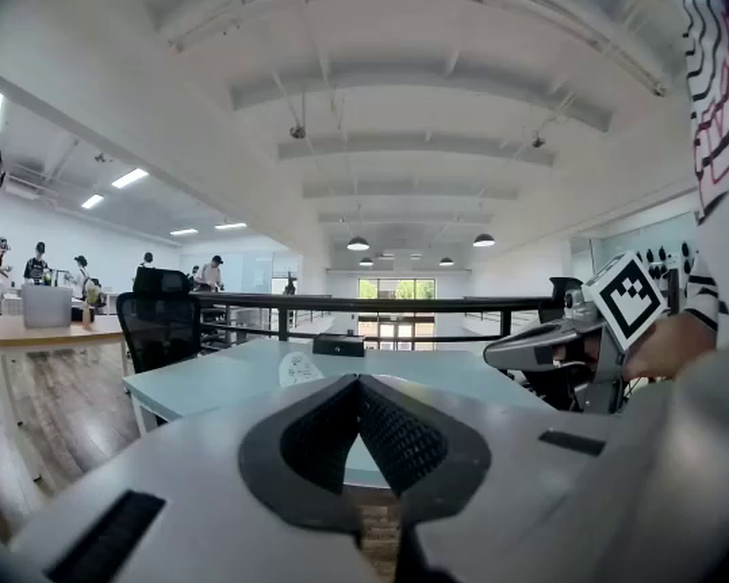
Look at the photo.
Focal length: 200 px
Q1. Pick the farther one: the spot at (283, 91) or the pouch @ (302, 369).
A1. The spot at (283, 91), it's more distant.

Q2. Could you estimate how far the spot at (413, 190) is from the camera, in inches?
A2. Its depth is about 176.7 in.

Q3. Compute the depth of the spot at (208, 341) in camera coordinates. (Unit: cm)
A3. 292.7 cm or so.

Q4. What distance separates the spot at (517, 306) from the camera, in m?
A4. 1.134 m.

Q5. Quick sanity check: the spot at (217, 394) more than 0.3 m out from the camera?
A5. yes

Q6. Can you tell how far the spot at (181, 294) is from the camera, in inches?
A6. 38.9 in.

